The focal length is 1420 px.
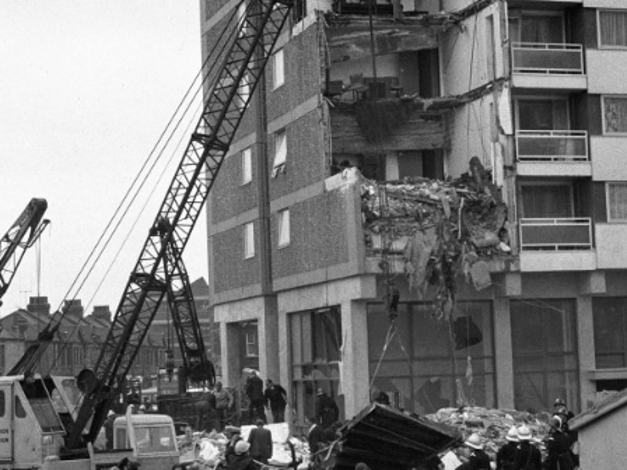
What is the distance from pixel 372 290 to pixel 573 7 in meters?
10.8

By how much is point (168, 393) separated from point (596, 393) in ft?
59.9

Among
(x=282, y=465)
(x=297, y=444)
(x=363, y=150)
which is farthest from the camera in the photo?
(x=363, y=150)

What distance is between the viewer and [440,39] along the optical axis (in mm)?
45951

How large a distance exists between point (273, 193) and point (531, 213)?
10.1m

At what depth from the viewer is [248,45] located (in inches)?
1918

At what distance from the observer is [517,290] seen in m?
42.5

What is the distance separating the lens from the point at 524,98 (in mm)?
43406

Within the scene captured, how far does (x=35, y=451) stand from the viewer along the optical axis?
2767 cm

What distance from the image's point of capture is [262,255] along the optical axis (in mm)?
50143

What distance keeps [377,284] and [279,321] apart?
27.2 ft

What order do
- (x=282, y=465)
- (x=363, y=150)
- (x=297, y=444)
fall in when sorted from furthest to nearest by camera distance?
(x=363, y=150) → (x=297, y=444) → (x=282, y=465)

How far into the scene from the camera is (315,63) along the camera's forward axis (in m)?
45.3

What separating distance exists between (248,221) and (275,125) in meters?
4.42

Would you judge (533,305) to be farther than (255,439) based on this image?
Yes

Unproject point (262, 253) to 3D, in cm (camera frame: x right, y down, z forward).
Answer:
(-180, 67, 5014)

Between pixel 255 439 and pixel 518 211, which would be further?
pixel 518 211

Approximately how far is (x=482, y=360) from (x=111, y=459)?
1938 cm

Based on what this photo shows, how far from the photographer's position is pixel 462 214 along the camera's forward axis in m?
42.0

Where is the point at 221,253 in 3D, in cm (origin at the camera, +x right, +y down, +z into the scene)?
(-353, 73, 5489)

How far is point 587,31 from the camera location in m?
43.0

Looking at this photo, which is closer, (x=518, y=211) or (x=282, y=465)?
(x=282, y=465)

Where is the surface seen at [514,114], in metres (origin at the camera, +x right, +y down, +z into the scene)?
(6.10, -3.68, 42.97)
